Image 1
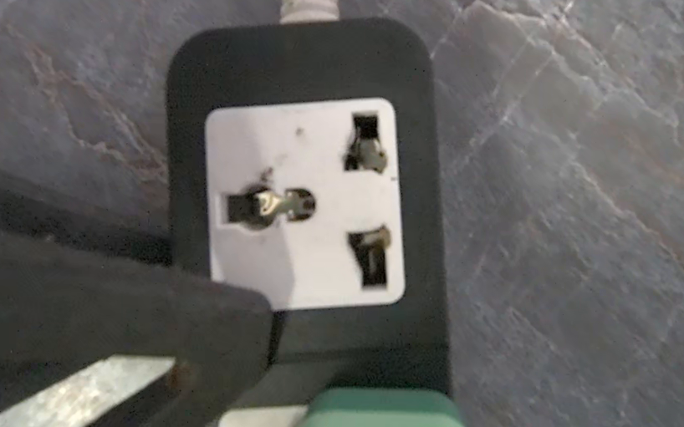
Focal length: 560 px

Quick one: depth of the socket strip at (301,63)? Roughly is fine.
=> 10cm
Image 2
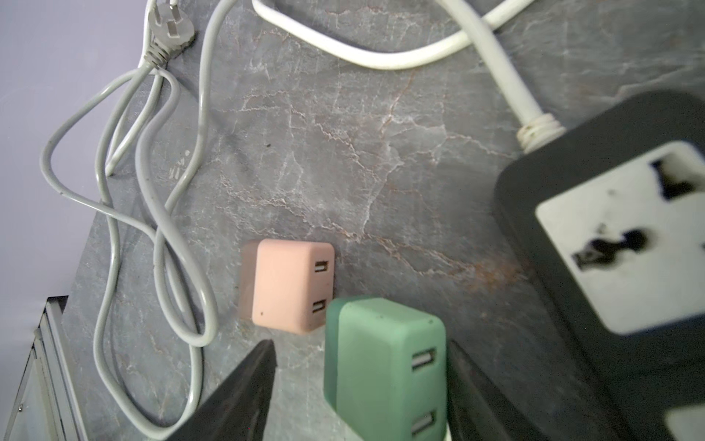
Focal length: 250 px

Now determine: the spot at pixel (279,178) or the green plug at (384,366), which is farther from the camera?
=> The spot at pixel (279,178)
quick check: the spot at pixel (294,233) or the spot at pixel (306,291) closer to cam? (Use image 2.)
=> The spot at pixel (306,291)
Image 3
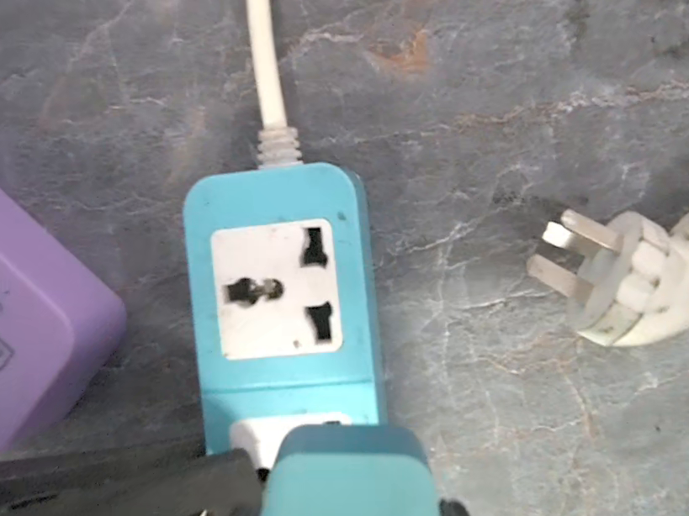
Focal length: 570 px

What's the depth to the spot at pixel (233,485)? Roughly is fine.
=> 15cm
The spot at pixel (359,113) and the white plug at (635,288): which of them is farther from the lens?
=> The spot at pixel (359,113)
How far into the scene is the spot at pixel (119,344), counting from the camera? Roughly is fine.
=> 19cm
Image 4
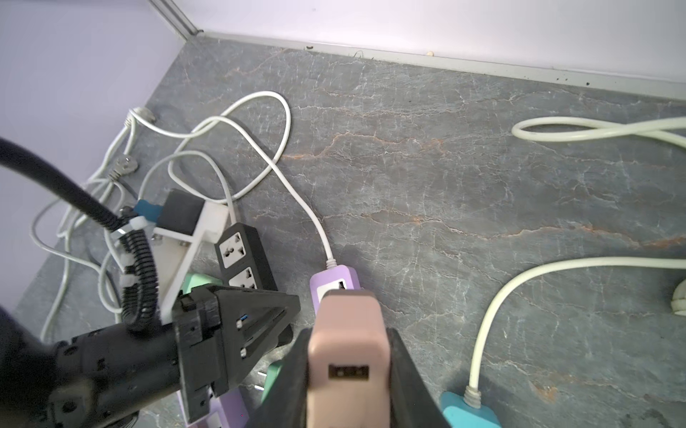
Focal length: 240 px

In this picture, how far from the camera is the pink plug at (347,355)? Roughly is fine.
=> 7cm
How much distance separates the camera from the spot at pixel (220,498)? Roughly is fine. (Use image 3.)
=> 15cm
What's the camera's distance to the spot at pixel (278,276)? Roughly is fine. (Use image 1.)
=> 10cm
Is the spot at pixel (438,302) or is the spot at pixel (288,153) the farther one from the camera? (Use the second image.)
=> The spot at pixel (288,153)
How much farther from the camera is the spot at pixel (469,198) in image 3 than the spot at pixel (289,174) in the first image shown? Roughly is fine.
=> 8cm
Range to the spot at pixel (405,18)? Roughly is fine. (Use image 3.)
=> 18cm
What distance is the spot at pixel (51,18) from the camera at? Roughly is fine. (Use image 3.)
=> 19cm
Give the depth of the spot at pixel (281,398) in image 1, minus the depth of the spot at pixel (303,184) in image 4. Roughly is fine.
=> -25cm
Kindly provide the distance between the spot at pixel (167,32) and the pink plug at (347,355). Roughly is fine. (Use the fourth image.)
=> 79cm
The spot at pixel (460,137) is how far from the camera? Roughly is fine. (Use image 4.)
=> 30cm
